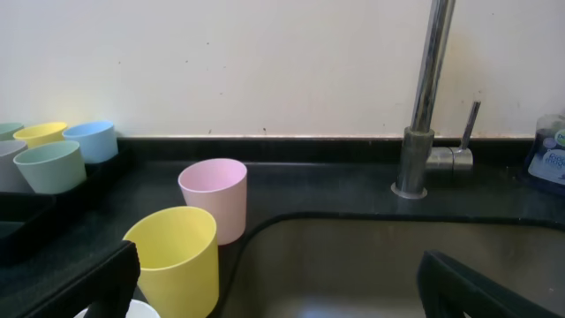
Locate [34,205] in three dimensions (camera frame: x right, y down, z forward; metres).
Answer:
(-0.325, 0.057, 0.378)

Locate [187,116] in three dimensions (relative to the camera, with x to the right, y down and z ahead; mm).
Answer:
(-164, -80, 507)

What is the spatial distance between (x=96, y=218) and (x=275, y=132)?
11.66 inches

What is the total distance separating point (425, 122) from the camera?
1.189 ft

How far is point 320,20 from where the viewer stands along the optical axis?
1.364 feet

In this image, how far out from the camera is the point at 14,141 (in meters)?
0.434

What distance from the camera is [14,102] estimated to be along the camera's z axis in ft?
1.745

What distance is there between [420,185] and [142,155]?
0.470m

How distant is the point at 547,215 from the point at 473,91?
19.9 centimetres

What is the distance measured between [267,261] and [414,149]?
0.231 meters

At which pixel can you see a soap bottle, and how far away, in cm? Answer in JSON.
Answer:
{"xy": [551, 152], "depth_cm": 38.6}

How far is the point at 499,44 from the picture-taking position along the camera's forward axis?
0.412 meters

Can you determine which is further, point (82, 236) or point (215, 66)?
point (215, 66)

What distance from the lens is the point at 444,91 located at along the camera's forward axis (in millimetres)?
448

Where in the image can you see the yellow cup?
[173, 260]

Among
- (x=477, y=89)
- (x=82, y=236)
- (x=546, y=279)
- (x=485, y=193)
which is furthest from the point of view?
(x=477, y=89)

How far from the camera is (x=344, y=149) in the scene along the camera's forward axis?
0.487m

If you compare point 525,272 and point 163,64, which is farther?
point 163,64

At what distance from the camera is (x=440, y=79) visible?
440 millimetres
